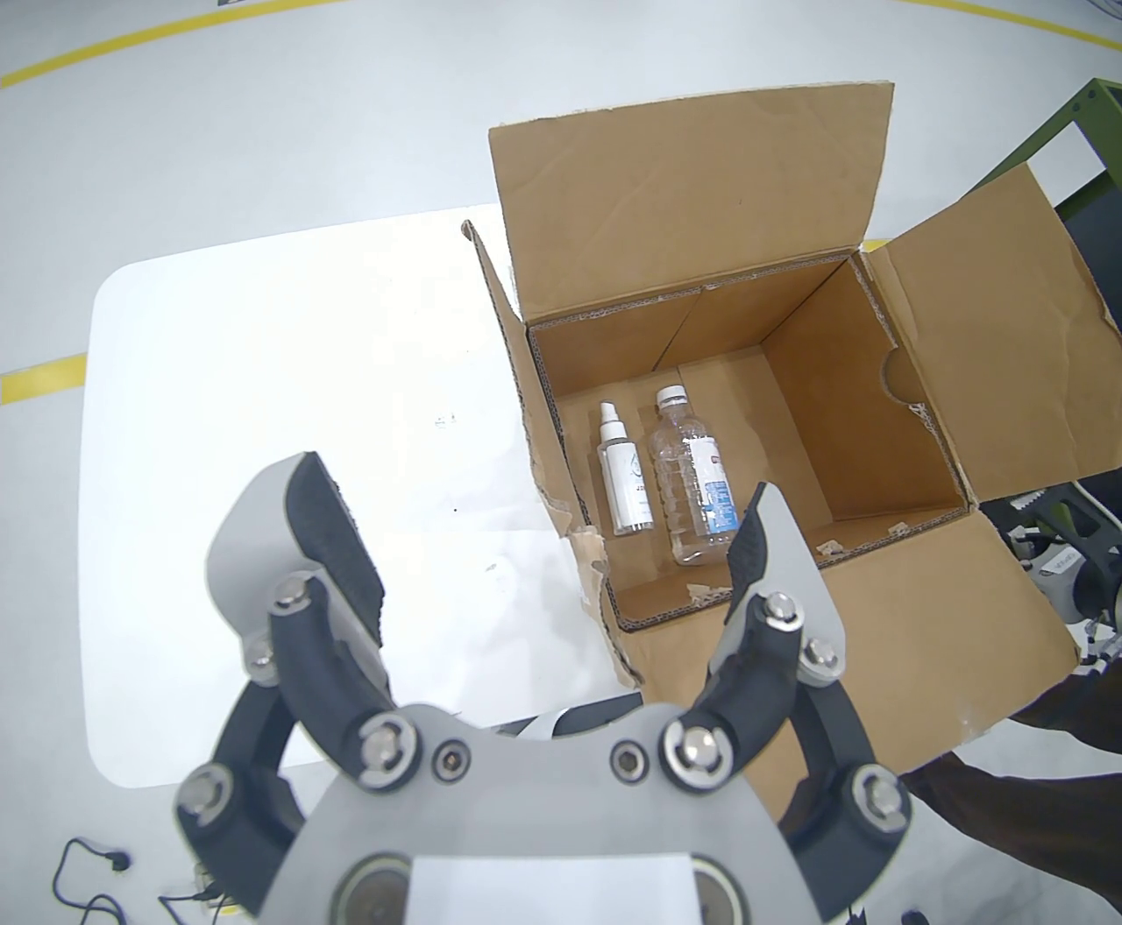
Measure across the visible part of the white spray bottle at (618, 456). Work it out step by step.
Physical size ≈ 13.7 cm
Opposite edges: (607, 402), (635, 532)
Size in pixels = √((635 - 607)² + (532 - 402)²) = 133 px
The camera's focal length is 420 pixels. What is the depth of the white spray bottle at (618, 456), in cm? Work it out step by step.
Depth = focal length · physical size / size in pixels = 420 · 13.7 / 133 = 43.3 cm
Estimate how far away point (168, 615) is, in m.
0.405
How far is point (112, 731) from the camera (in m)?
0.376
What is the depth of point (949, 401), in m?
0.313
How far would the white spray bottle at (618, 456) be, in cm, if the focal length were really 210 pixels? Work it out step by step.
Depth = focal length · physical size / size in pixels = 210 · 13.7 / 133 = 21.6 cm
